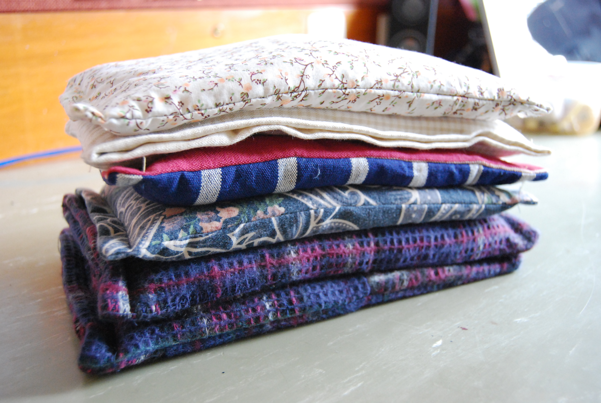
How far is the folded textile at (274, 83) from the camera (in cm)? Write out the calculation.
Edge pixels: (59, 95), (498, 76)
Real size ≈ 28.1 cm
Apparent size = √((498 - 59)² + (95 - 76)²) = 439 px
Focal length ≈ 600 px
Depth = focal length · real size / apparent size = 600 · 28.1 / 439 = 38.4 cm
